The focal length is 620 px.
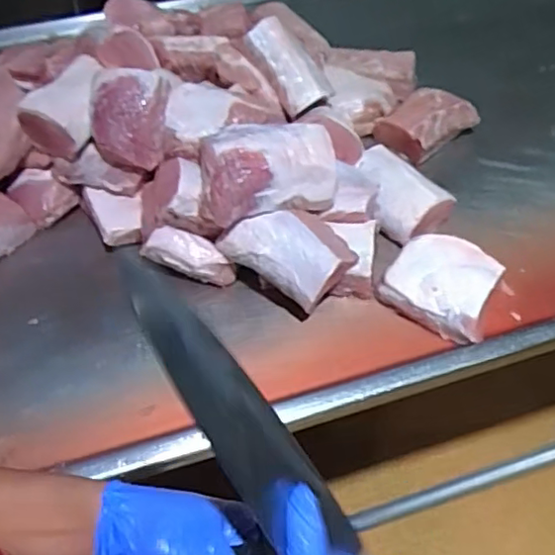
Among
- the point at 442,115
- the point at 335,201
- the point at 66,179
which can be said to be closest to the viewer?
the point at 335,201

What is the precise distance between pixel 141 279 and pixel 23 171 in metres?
0.29

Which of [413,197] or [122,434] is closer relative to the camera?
[122,434]

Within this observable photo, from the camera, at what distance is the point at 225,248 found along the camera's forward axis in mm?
889

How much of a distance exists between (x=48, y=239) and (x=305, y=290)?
19.23 inches

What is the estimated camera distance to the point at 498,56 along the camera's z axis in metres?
1.41

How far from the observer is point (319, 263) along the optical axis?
837 millimetres

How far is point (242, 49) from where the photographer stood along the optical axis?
3.385 feet

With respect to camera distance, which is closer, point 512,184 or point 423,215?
point 423,215

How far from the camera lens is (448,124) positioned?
1.12 m

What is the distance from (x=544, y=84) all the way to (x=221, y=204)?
0.87 metres

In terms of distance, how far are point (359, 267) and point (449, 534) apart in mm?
961

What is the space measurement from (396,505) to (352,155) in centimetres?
73.4

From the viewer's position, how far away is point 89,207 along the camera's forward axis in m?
1.01

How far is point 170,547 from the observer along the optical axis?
392mm

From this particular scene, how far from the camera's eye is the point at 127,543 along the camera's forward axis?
1.301 feet

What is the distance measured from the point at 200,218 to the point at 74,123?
26.4cm

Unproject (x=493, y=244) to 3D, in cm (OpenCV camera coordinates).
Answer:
(33.7, -5.1, 97.5)

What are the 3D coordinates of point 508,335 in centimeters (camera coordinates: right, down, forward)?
(31.5, 8.0, 85.5)

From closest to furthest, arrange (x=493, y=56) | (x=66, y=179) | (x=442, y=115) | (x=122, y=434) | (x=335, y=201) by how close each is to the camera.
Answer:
(x=122, y=434)
(x=335, y=201)
(x=66, y=179)
(x=442, y=115)
(x=493, y=56)

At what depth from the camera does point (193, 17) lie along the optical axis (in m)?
1.16

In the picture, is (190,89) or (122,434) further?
(190,89)

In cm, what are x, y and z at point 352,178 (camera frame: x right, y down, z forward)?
(12.1, -15.9, 99.5)
